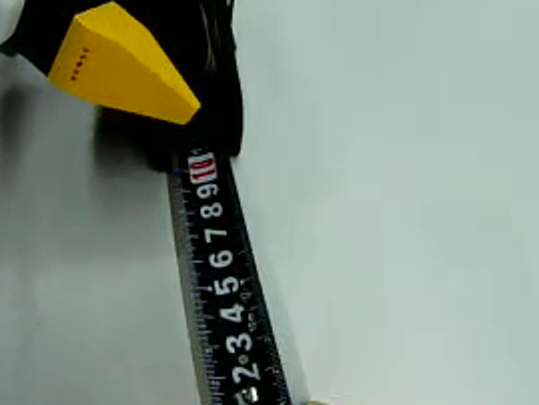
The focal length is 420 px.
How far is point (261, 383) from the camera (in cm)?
11.1
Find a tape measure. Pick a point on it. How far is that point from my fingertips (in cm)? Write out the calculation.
Where the fingertips would meet: at (273, 389), depth ≈ 12.5 cm
Tape measure: at (235, 343), depth ≈ 11.8 cm
Forward = object depth - fingertip depth = 11.8 - 12.5 = -0.7 cm
Right of the fingertips ≈ -1.1 cm
Down from the fingertips ≈ -1.9 cm
Distance = √(forward² + right² + down²) = √((-0.7)² + (-1.1)² + (-1.9)²) = 2.3 cm
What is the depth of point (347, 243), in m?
0.153
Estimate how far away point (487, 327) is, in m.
0.133
